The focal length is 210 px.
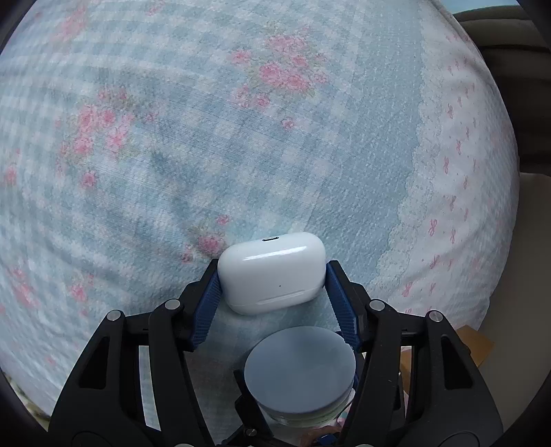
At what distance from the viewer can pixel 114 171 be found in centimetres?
8.6

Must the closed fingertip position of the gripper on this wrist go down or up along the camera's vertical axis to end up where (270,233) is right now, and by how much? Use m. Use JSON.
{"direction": "up", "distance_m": 0.026}

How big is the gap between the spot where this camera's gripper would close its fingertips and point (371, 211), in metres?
0.076

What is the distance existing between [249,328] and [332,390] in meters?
0.068

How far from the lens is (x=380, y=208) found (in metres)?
0.133

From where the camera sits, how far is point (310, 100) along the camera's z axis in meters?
0.105

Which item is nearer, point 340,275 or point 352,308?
point 352,308

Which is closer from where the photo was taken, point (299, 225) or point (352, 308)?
point (352, 308)

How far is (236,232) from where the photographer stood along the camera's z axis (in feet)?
0.357

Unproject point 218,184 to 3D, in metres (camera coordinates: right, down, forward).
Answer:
(-0.027, -0.016, 0.102)

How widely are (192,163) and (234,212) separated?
3.3 cm

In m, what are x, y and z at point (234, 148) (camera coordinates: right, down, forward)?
(-0.019, -0.034, 0.101)

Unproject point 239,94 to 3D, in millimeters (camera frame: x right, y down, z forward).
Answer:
(-18, -63, 95)

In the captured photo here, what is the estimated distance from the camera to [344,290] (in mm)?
92

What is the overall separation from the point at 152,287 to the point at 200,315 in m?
0.046

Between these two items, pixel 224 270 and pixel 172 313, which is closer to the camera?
pixel 172 313

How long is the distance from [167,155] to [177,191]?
1.9cm

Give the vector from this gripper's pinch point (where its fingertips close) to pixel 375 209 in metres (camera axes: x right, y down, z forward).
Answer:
(0.070, -0.040, 0.001)

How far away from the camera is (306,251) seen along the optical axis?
106 mm

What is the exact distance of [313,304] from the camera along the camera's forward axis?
13.6cm

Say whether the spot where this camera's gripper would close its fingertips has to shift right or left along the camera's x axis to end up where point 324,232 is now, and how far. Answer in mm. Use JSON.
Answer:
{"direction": "right", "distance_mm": 31}

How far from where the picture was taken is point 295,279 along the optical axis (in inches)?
4.20

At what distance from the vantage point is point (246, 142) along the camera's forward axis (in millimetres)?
101

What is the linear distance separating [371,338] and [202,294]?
0.072 meters

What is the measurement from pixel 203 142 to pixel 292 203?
5.7 centimetres
